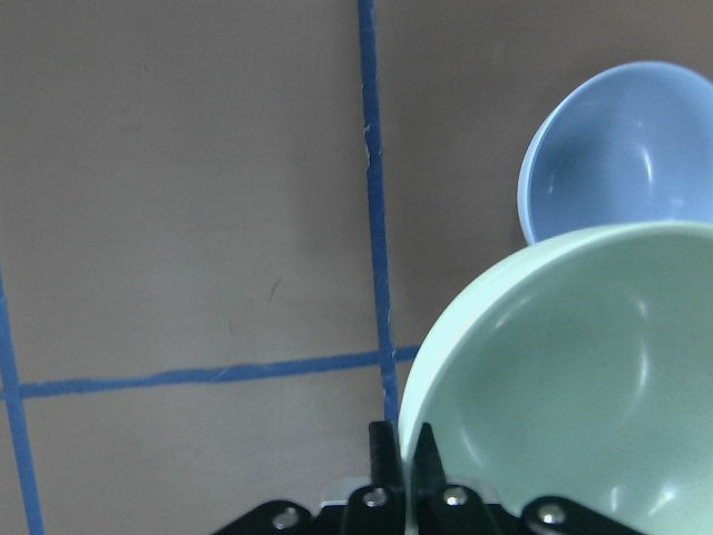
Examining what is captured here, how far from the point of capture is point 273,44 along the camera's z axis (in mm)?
313

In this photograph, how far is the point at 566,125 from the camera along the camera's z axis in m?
0.298

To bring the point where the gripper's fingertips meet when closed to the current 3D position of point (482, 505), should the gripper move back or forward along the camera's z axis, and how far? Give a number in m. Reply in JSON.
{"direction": "back", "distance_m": 0.050}

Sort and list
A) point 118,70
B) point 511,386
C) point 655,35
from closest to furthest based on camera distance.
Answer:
point 511,386, point 118,70, point 655,35

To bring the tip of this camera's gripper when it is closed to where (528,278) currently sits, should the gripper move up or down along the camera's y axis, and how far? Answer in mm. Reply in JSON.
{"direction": "up", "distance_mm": 55}

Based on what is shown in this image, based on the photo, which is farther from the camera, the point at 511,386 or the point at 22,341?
the point at 22,341

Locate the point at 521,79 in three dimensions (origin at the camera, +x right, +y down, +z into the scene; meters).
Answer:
(0.103, -0.120, 0.327)

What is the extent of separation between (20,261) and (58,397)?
0.090 metres

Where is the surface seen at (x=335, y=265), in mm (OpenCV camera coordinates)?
(-15, -2, 336)

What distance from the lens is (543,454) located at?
191 millimetres

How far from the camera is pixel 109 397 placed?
336 mm

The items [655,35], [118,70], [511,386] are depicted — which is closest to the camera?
[511,386]

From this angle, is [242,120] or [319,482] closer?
[242,120]

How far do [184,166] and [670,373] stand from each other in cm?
27.6

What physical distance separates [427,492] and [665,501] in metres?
0.114

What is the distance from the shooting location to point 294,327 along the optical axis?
1.113 ft

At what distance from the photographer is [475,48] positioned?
1.057 feet

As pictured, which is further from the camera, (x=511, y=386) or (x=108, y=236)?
(x=108, y=236)

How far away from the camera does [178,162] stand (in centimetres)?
31.8

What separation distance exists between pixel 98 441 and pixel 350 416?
0.546 ft

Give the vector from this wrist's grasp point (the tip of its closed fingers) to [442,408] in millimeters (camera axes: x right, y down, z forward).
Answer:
(16, -10, 18)

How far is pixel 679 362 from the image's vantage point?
0.587 ft

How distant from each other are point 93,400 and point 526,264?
0.306 meters

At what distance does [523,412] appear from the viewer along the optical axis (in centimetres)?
18.8

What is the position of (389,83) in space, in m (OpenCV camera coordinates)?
(0.019, -0.116, 0.321)

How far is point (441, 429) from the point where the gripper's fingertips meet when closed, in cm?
2.5

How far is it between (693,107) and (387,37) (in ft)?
0.595
